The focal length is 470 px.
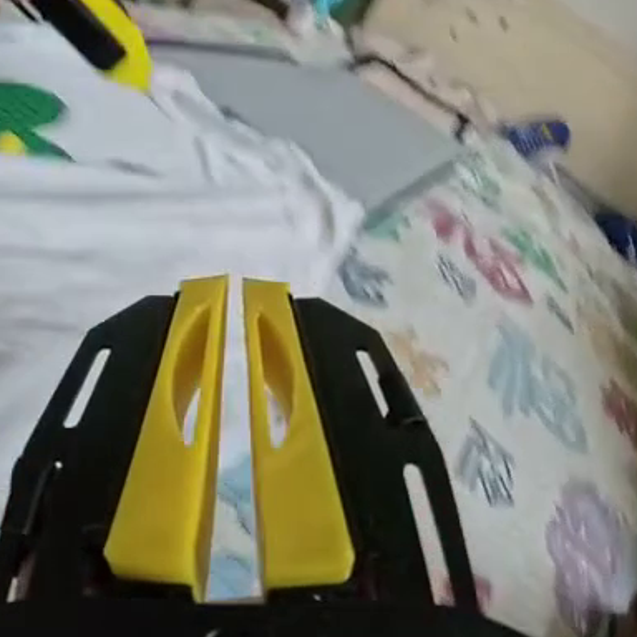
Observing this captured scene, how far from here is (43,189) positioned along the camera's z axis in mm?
367

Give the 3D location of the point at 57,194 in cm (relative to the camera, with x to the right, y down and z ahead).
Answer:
(-23.6, -11.3, 37.2)

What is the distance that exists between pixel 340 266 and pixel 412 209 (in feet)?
1.035

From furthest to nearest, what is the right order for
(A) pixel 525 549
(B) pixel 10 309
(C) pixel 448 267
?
1. (C) pixel 448 267
2. (A) pixel 525 549
3. (B) pixel 10 309

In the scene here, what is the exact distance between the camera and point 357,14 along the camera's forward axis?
2408 millimetres

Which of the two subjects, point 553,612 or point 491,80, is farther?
point 491,80

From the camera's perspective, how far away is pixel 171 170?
20.28 inches

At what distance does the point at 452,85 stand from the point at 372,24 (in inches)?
27.45

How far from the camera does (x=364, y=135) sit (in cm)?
102.6

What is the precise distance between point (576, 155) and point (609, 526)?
7.540 ft

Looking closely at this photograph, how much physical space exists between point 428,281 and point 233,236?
0.323m

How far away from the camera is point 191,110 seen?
2.125ft

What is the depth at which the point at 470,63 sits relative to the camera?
2301 millimetres

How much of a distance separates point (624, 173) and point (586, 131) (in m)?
0.296

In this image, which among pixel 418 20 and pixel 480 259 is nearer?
pixel 480 259

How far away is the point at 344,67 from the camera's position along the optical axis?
162.5 centimetres

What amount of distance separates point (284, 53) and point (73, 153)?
3.698 feet

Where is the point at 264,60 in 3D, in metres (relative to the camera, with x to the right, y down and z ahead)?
(-0.127, -0.696, 1.146)

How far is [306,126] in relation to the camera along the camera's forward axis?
87.1cm

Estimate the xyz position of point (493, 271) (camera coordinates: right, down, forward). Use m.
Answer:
(0.317, -0.082, 0.823)

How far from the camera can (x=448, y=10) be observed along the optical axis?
7.378 feet

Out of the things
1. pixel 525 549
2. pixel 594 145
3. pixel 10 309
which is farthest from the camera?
pixel 594 145
